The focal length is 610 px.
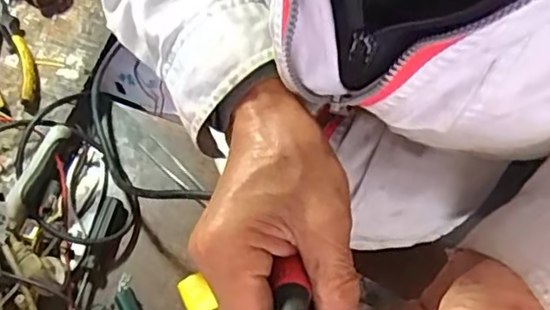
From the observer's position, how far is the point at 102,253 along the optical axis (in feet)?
1.851

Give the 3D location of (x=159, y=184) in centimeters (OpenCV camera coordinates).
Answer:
(-11.7, 3.0, 60.5)

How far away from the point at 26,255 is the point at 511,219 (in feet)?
1.288

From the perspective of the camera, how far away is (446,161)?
40.2cm

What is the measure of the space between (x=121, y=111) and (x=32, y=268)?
7.91 inches

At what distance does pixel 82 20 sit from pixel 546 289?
1.754ft

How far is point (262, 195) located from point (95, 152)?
37.8 centimetres

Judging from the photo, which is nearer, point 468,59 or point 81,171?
point 468,59

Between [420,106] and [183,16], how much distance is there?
5.54 inches

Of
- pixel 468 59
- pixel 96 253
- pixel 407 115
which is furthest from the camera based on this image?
pixel 96 253

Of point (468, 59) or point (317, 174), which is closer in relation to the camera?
point (468, 59)

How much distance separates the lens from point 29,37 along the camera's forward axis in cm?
64.1

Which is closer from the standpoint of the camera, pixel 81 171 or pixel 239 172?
pixel 239 172

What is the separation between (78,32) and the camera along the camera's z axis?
0.647m

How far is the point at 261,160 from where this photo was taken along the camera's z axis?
0.981 feet

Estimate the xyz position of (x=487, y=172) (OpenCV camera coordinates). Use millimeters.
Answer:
(133, 11, 405)

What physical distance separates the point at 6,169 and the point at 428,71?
0.456m

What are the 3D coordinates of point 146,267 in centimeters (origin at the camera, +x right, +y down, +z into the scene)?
(-12.3, 10.7, 56.8)

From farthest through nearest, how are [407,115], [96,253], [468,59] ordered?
[96,253]
[407,115]
[468,59]

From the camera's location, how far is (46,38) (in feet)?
2.112

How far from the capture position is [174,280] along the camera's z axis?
564 mm

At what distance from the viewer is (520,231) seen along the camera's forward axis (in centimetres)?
31.4

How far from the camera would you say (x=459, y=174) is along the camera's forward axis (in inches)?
16.07
